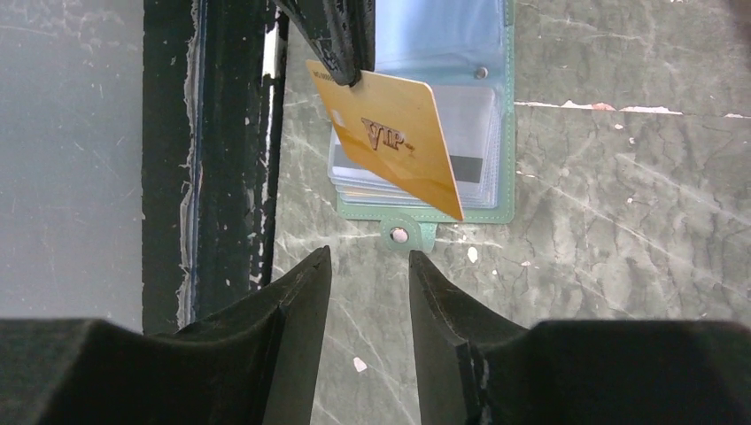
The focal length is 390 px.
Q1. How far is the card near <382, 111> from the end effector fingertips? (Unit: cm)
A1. Roughly 5.6 cm.

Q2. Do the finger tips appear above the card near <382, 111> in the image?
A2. No.

